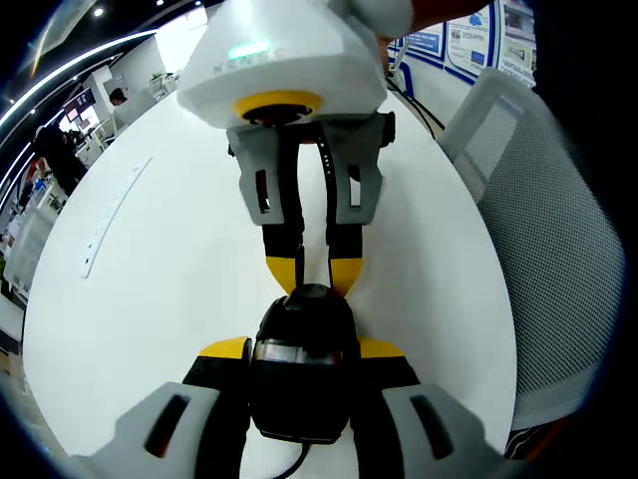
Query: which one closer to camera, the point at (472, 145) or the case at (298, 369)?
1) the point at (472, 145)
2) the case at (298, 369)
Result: 2)
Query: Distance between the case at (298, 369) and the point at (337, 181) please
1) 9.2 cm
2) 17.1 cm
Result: 1)
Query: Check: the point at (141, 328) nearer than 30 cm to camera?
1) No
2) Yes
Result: 2)
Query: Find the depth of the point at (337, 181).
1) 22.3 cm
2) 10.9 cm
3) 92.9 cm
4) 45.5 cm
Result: 2)
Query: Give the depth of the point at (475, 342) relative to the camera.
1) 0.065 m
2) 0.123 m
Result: 2)
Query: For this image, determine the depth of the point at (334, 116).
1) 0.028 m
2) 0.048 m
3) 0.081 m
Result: 3)
